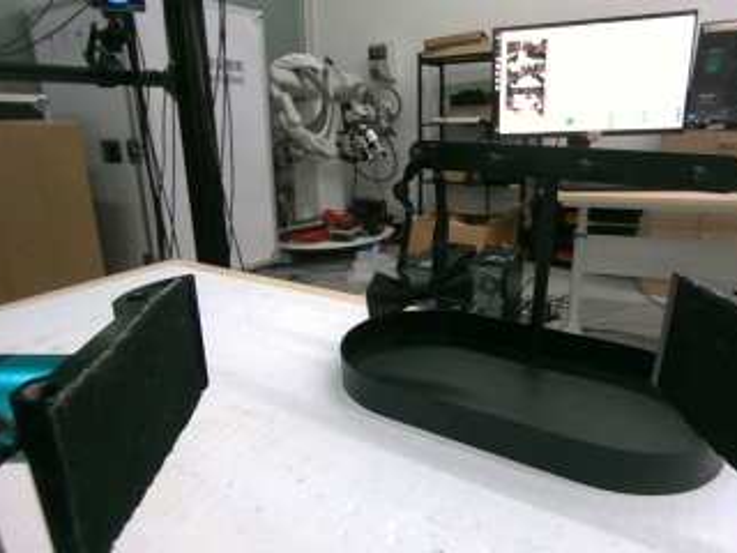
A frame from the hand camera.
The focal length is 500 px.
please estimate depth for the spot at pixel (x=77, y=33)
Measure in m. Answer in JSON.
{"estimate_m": 1.5}
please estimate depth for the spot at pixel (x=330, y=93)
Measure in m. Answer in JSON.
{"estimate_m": 3.0}
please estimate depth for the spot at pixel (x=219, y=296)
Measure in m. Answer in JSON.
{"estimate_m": 0.7}
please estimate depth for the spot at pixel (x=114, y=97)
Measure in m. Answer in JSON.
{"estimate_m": 2.1}
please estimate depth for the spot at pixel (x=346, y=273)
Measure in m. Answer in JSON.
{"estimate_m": 2.9}
